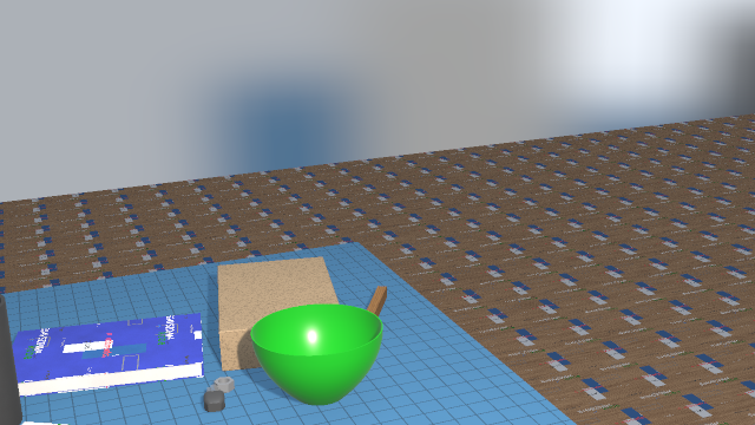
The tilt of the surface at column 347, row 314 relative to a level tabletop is 82°.
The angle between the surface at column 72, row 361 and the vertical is 90°.
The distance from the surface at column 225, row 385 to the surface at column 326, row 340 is 10cm.
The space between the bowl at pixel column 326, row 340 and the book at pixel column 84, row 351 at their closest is 7cm.
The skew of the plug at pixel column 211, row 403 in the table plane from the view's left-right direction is 80°.
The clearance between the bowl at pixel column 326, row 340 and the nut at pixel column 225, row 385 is 4cm.
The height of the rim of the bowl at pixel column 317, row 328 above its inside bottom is 6cm.
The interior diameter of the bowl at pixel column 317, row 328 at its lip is 11cm.
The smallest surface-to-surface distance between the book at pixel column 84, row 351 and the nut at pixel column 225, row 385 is 3cm.
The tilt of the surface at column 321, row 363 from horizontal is 83°.
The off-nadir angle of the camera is 74°.
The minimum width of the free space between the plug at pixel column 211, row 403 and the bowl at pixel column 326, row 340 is 4cm.
